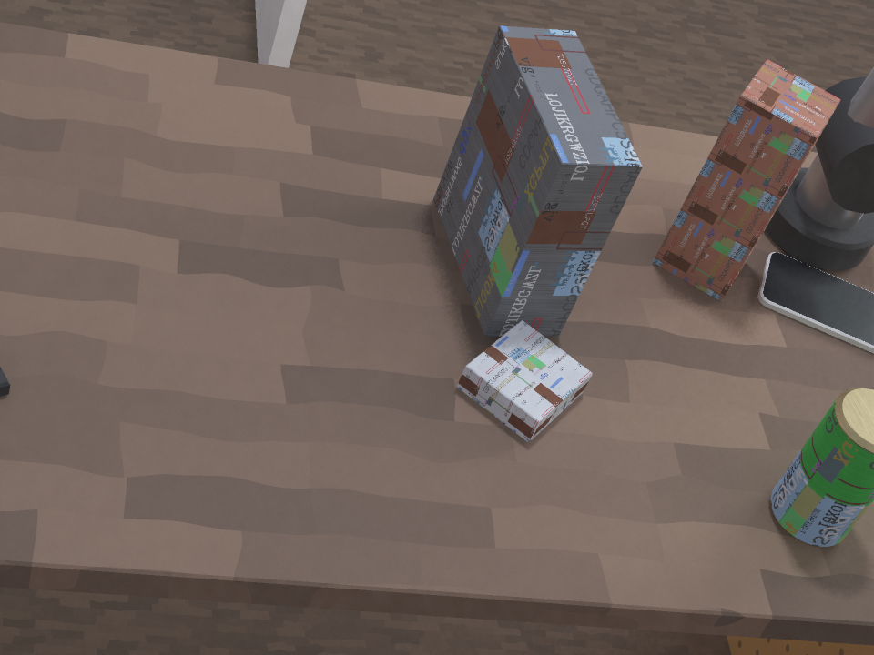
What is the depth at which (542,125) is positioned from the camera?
120.8cm

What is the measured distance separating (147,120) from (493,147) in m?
0.306

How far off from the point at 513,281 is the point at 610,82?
1.758 m

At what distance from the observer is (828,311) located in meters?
1.445

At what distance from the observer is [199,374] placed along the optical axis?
3.933 feet

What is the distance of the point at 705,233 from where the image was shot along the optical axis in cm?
139.2

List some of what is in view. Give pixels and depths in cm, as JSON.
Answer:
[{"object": "can", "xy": [830, 474], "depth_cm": 120.0}]

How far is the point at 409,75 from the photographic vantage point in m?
2.796

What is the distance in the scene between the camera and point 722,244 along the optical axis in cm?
138.9

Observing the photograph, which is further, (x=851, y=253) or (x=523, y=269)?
(x=851, y=253)

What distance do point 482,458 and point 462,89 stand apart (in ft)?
5.486

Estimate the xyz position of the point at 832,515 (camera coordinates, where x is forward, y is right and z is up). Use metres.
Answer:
(1.222, 0.300, -0.142)

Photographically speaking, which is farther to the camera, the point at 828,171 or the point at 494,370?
the point at 828,171

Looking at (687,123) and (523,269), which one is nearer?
(523,269)

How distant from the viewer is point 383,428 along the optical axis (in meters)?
1.214

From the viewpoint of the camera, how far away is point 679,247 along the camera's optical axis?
1412 millimetres

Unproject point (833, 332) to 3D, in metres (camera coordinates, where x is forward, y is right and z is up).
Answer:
(1.432, 0.352, -0.004)
